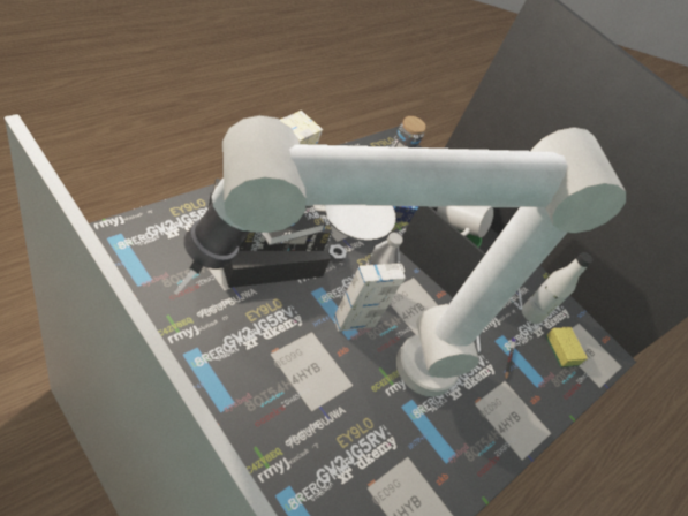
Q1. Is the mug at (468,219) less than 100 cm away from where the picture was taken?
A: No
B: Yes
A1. A

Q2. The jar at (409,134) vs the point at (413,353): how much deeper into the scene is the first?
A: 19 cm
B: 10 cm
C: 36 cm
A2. C

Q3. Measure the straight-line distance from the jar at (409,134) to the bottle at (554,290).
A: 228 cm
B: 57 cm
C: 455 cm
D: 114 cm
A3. B

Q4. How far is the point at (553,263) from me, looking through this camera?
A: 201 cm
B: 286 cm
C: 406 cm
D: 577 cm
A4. A

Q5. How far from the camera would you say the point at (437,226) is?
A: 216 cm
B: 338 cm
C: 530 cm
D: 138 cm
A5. D

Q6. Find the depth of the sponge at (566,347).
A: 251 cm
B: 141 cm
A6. B

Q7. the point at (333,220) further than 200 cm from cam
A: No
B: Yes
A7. A

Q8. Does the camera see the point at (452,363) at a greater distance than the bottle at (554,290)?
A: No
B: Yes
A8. A

